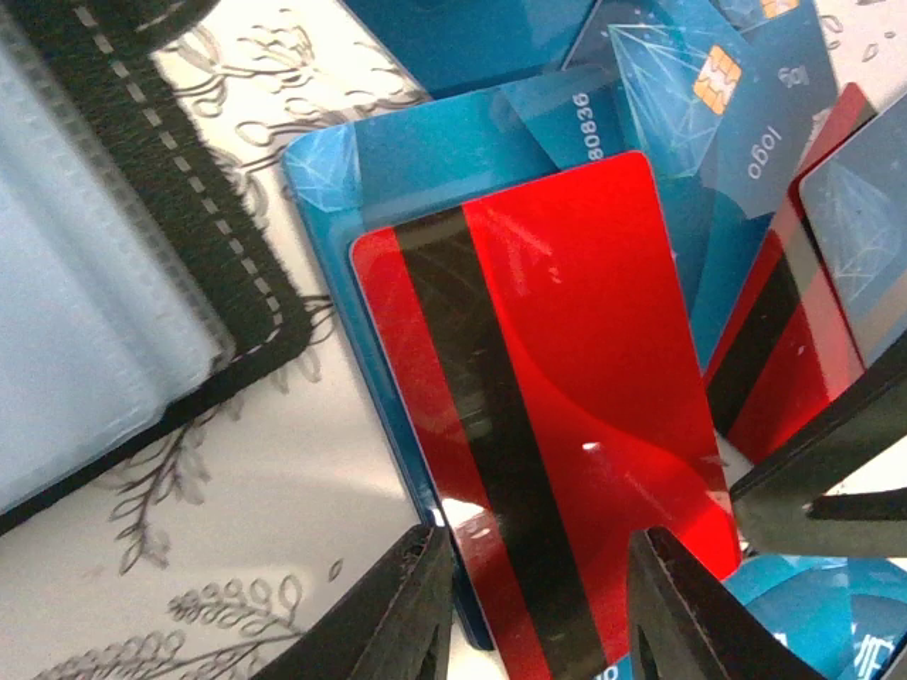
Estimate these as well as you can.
What's the remaining forward stroke to the red card at (520, 289)?
=> about 1.8 cm
From the wrist cam's point of view, where is the red card at (520, 289) relative to the gripper's aim, horizontally and vertically?
=> left 0.3 cm, up 3.8 cm
